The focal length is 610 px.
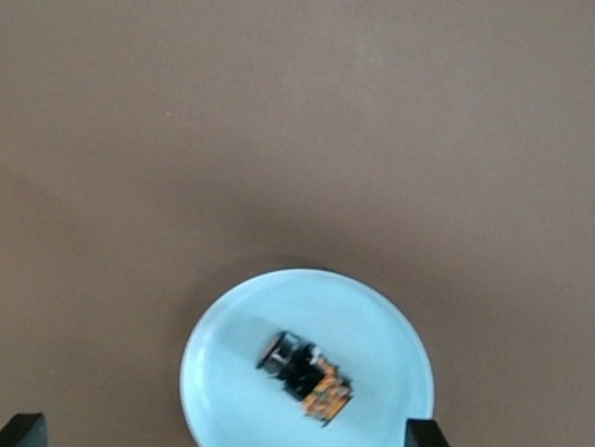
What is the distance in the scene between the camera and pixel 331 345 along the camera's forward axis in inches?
17.93

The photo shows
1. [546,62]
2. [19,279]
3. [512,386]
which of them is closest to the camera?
[546,62]

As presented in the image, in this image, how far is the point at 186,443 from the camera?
0.484 m

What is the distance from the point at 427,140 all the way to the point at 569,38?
0.115 meters

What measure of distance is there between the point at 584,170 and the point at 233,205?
24.8cm

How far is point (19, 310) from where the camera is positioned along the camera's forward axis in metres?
0.484

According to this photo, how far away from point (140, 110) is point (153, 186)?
0.057m

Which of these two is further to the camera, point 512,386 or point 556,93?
point 512,386

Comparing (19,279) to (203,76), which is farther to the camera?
(19,279)

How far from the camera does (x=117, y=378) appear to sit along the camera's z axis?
1.584 ft

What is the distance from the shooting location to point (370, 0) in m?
0.424

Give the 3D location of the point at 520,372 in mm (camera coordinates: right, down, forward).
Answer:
(161, 108, 449)

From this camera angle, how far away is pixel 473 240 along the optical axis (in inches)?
17.30

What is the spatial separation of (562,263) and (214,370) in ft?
0.871

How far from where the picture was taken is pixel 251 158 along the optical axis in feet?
1.469

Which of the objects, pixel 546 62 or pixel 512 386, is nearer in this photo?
pixel 546 62

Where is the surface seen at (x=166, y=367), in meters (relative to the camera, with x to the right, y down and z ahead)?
(-0.104, 0.113, 0.477)

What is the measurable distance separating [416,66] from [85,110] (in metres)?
0.247

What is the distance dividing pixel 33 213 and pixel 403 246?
0.941ft

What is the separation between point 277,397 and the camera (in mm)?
466

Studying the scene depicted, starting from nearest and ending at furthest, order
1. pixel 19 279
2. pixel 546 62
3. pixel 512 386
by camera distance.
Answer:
1. pixel 546 62
2. pixel 512 386
3. pixel 19 279

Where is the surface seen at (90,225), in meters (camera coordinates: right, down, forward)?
(-0.161, 0.002, 0.468)

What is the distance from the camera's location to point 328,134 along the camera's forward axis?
44.0 cm
